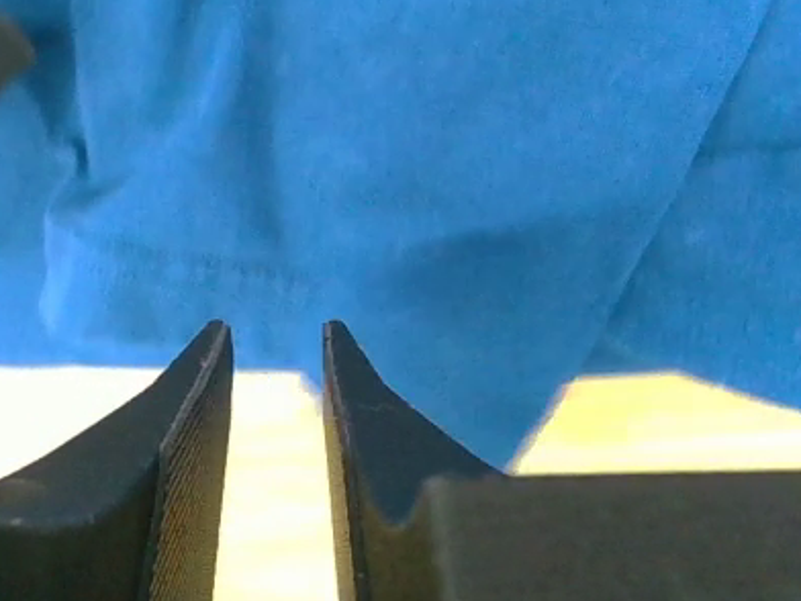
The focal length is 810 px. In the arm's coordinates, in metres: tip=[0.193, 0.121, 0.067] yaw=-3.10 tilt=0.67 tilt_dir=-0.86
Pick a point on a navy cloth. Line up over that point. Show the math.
Navy cloth: at (526, 56)
Going straight down, the gripper lands at: (363, 255)
Gap right in the picture ~ 0.033 m
Gap up in the picture ~ 0.048 m
Picture right, in the arm's axes = (cos(yaw), sin(yaw)) = (cos(-3.10), sin(-3.10)) = (-0.999, -0.042)
Picture up, in the arm's axes = (-sin(yaw), cos(yaw)) = (0.042, -0.999)
Move = gap right * picture right + gap up * picture up = 0.033 * (-0.999, -0.042) + 0.048 * (0.042, -0.999) = (-0.031, -0.049) m
Target = tip + move = (0.193, 0.121) + (-0.031, -0.049) = (0.162, 0.072) m
Distance to move = sqrt((-0.031)**2 + (-0.049)**2) = 0.058 m
Lined up to begin with (within 0.02 m)? 0.058 >= 0.02, so no
